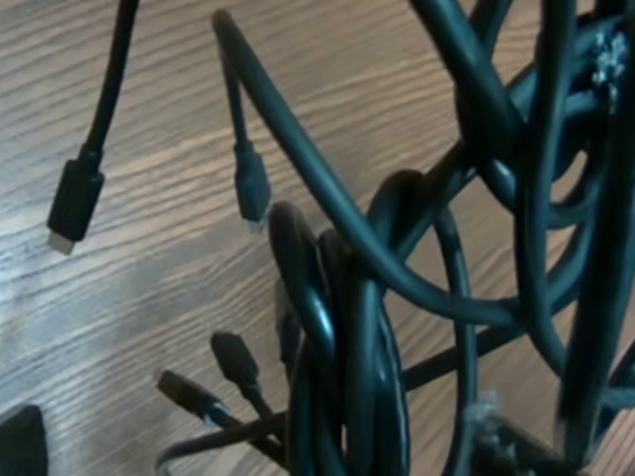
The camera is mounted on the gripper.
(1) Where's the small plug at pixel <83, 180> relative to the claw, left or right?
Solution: Left
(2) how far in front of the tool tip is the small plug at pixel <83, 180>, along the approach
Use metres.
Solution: 0.08 m
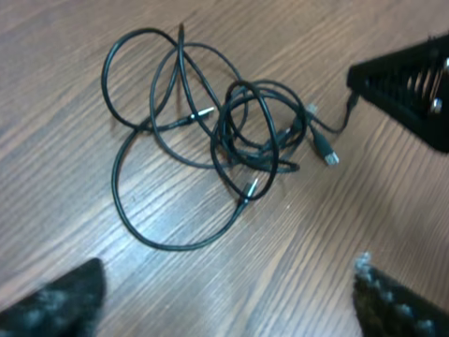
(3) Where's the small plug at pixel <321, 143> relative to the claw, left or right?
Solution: Right
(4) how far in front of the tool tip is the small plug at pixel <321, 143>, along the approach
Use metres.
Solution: 0.26 m
